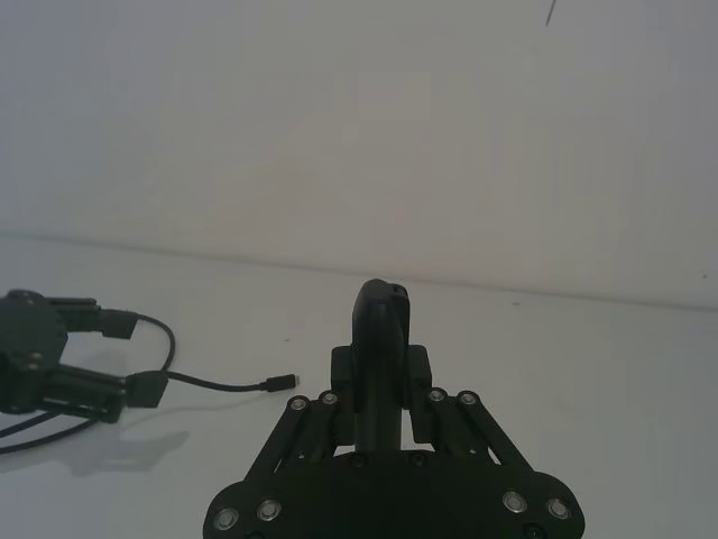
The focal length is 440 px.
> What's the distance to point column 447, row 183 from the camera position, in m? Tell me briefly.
Point column 447, row 183 has a depth from the camera of 0.548 m.
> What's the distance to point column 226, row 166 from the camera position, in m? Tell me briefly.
Point column 226, row 166 has a depth from the camera of 0.588 m.
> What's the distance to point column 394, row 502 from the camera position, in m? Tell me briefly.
Point column 394, row 502 has a depth from the camera of 0.099 m.
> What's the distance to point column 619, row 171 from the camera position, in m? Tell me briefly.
Point column 619, row 171 has a depth from the camera of 0.504 m.
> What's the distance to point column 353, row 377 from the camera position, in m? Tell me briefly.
Point column 353, row 377 has a depth from the camera of 0.153 m.
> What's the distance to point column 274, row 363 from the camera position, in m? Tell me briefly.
Point column 274, row 363 has a depth from the camera of 0.457 m.
